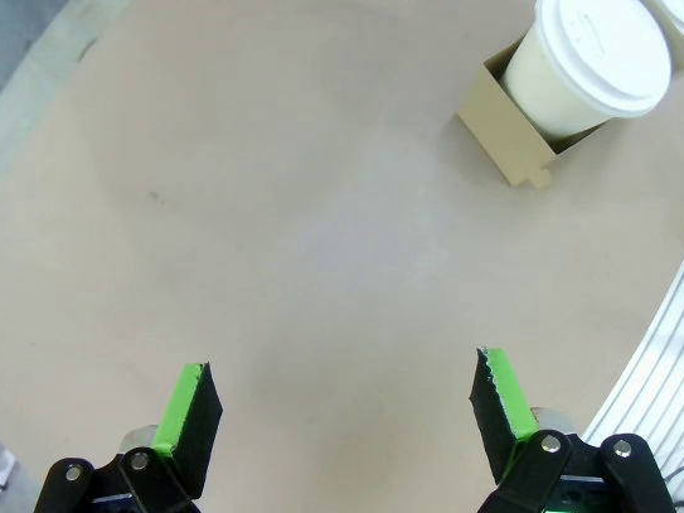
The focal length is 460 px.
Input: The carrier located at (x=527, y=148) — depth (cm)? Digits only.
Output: 30.4
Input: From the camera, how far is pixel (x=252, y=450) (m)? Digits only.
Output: 0.357
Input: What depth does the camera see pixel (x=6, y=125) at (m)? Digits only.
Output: 1.275
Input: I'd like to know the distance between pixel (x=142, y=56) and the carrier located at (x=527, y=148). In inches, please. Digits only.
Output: 14.1
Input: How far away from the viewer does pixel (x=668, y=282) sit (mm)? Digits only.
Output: 364
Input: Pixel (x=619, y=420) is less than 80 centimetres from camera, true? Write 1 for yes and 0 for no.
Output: 1
